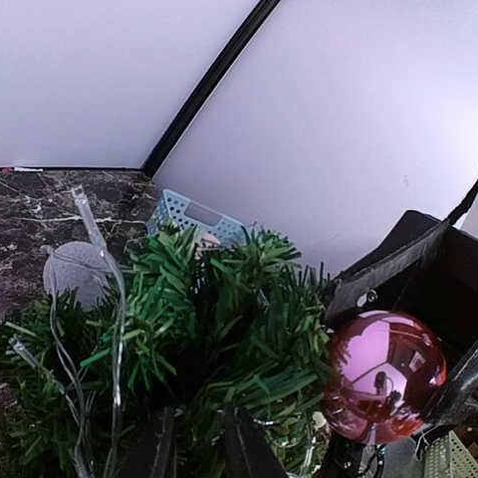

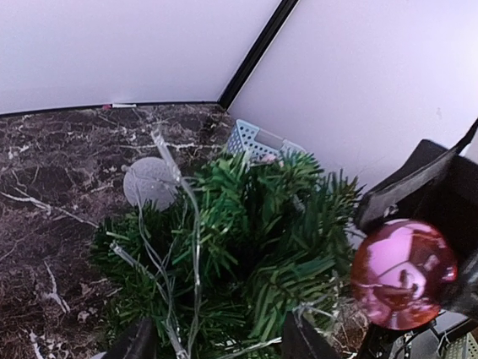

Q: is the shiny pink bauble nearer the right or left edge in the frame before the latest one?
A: right
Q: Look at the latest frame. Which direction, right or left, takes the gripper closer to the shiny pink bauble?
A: right
